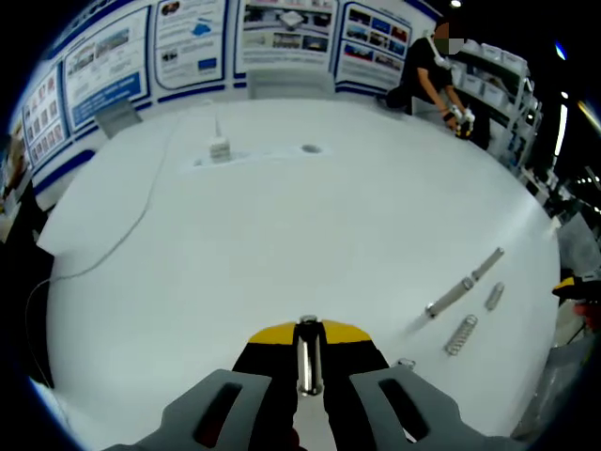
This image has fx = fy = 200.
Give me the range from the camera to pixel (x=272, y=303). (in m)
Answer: ~0.16 metres
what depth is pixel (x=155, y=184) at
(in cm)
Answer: ~26 centimetres
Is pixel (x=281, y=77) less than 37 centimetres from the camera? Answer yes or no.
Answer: no
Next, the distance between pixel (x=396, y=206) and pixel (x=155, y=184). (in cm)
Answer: ~38 centimetres
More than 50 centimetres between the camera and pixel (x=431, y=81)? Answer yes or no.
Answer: yes
